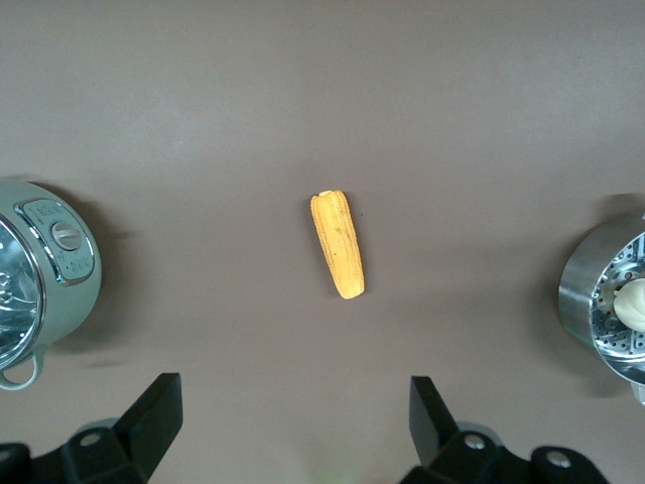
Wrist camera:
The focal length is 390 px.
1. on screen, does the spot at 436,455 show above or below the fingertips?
The spot at 436,455 appears below the fingertips in the frame.
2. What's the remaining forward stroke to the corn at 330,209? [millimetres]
Approx. 372 millimetres.
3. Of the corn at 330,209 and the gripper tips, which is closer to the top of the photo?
The corn at 330,209 is closer to the top edge than the gripper tips.
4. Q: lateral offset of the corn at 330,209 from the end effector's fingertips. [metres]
It's 0.021 metres right.
